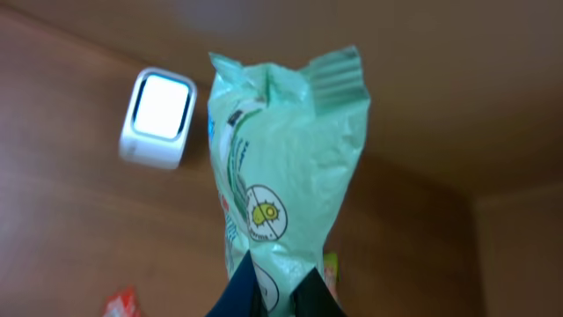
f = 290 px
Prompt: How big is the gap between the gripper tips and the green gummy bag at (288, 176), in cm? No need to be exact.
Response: 4 cm.

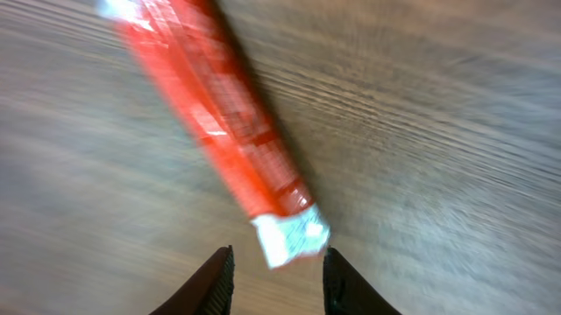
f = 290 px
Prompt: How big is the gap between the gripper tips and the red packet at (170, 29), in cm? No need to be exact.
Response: 8 cm.

